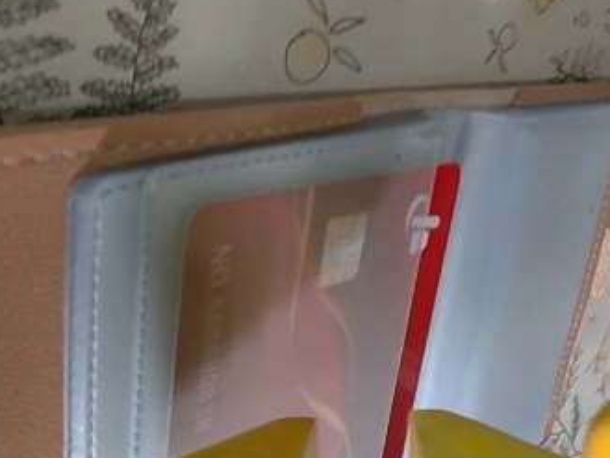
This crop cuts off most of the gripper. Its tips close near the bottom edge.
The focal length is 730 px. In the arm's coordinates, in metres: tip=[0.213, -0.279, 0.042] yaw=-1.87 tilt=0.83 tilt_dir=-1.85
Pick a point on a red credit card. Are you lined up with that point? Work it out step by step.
Red credit card: pixel (301, 284)
Where the gripper would land if it went straight down: (273, 388)
Offset right in the image: about 0.006 m
Offset up in the image: about 0.015 m
Image right, in the arm's axes = (cos(yaw), sin(yaw)) = (cos(-1.87), sin(-1.87)) = (-0.295, -0.956)
Image up, in the arm's axes = (-sin(yaw), cos(yaw)) = (0.956, -0.295)
Move = offset right * image right + offset up * image up = 0.006 * (-0.295, -0.956) + 0.015 * (0.956, -0.295) = (0.013, -0.010) m
Goal = tip + move = (0.213, -0.279) + (0.013, -0.010) = (0.226, -0.289) m
Distance to move = sqrt(0.013^2 + (-0.010)^2) = 0.016 m
Lined up (within 0.02 m)? 0.016 < 0.02, so yes
